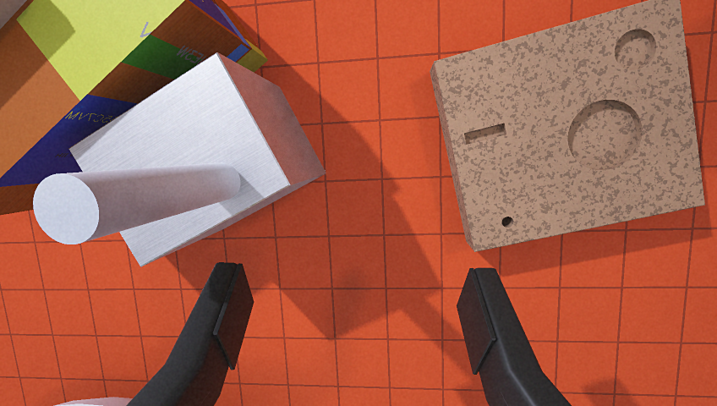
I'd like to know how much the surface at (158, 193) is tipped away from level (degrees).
90
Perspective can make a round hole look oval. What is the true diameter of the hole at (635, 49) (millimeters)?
17
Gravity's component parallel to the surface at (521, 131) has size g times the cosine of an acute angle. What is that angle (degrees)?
90
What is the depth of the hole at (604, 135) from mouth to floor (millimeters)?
4
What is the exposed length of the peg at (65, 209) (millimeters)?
63
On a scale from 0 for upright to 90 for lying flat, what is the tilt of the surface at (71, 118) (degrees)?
0
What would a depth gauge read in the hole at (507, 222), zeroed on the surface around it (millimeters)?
8
